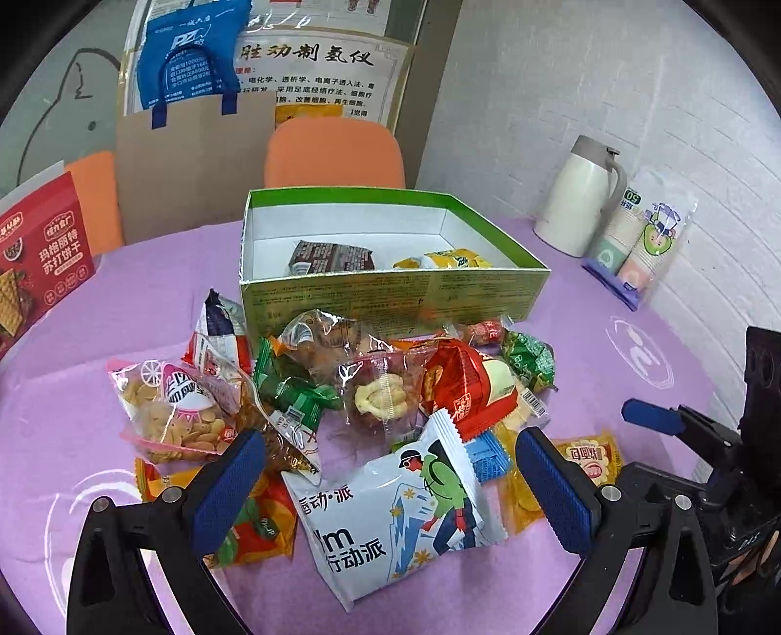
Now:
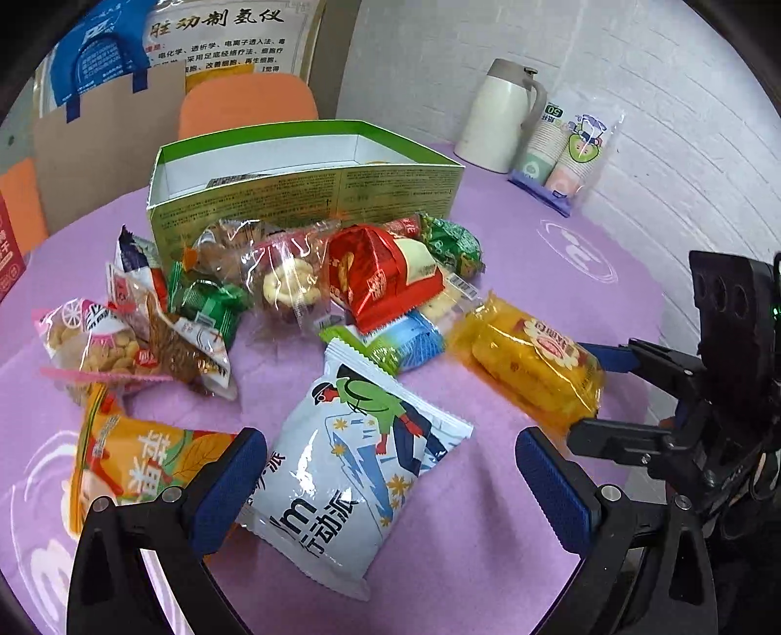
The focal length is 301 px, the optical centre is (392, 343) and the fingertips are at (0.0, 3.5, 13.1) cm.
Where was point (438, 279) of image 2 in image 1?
[514, 397]
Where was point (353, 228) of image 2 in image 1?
[446, 344]
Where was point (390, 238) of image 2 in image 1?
[479, 359]
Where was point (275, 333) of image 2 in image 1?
[358, 436]
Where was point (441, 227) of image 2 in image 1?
[524, 343]
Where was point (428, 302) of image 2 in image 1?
[502, 420]
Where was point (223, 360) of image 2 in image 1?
[316, 461]
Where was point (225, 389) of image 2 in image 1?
[314, 485]
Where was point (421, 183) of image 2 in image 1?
[508, 286]
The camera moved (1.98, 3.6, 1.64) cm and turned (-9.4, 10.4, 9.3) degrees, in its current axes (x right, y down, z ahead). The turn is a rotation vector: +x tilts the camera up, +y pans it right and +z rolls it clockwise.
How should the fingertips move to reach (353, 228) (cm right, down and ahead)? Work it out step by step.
Same point in image 1: (446, 344)
Lens distortion: too large to triangulate
Estimated depth ≈ 16.9 cm
Right of the camera ≈ -2.3 cm
Down from the camera ≈ -6.9 cm
From the fingertips = (right, down, depth) - fingertips = (-2.3, -6.9, 16.9) - (0.0, 3.5, 13.1) = (-2.3, -10.4, 3.8) cm
Between the fingers? no
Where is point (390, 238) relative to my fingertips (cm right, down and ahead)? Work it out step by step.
Same point in image 1: (479, 359)
Lens distortion: too large to triangulate
Estimated depth ≈ 16.6 cm
Right of the camera ≈ -0.1 cm
Down from the camera ≈ -6.1 cm
From the fingertips = (right, down, depth) - fingertips = (-0.1, -6.1, 16.6) - (0.0, 3.5, 13.1) = (-0.1, -9.6, 3.5) cm
Between the fingers? no
